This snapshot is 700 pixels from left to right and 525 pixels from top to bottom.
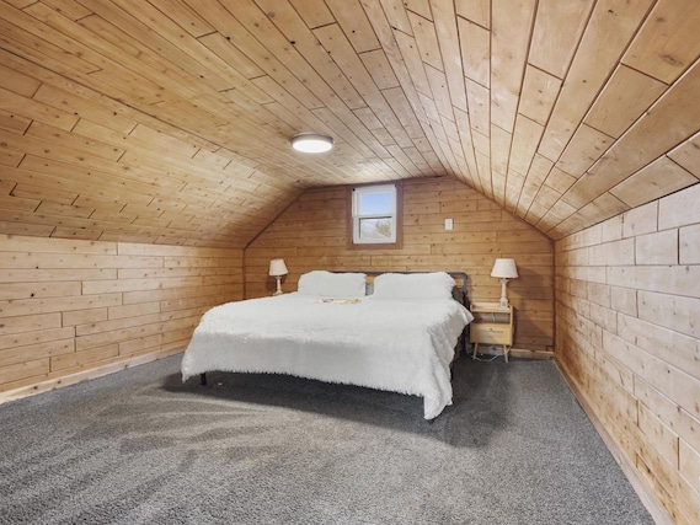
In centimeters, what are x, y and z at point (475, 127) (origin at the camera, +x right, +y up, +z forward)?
(63, 68, 196)

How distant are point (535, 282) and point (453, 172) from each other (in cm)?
142

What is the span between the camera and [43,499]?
5.19 feet

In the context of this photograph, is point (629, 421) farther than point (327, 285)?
No

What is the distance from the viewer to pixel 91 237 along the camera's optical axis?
3.25 m

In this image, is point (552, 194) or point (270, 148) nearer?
point (552, 194)

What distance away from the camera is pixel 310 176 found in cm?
425

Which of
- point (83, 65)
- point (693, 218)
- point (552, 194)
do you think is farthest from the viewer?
point (552, 194)

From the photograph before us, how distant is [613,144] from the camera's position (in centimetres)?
125

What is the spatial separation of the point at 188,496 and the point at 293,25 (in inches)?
79.4

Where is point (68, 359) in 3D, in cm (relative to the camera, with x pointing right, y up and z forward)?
(-235, -81, 308)

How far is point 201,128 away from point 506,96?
2.03m

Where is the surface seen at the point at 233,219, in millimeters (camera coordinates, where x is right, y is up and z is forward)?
(-1376, 505, 4411)

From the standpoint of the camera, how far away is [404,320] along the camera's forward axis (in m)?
2.65

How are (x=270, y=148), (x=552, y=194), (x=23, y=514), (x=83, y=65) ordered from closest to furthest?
(x=23, y=514)
(x=83, y=65)
(x=552, y=194)
(x=270, y=148)

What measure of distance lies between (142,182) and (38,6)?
69.3 inches

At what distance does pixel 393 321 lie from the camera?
2617mm

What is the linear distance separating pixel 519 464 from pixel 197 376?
2586mm

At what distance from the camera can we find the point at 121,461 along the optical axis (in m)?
1.89

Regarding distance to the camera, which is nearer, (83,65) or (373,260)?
(83,65)

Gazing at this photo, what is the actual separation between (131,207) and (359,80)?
2.33m

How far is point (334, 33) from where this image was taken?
1533 millimetres

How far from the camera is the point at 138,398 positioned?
9.04 ft
